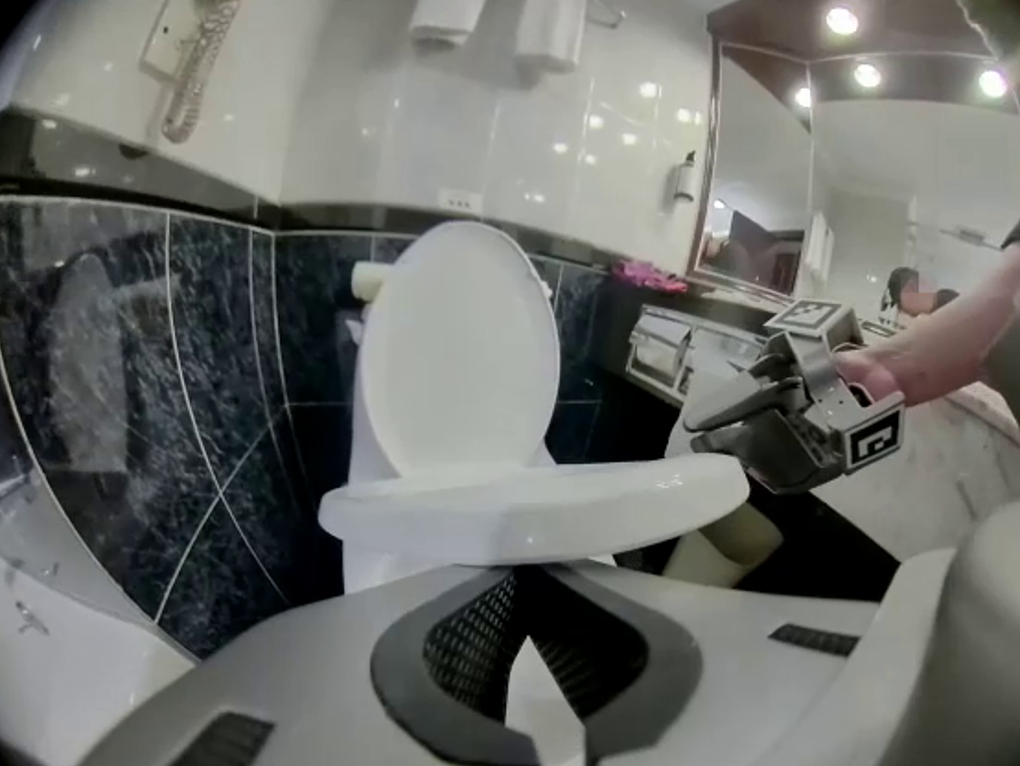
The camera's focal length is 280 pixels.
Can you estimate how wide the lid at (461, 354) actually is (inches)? ~13.7 in
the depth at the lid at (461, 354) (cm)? ~47.2 cm
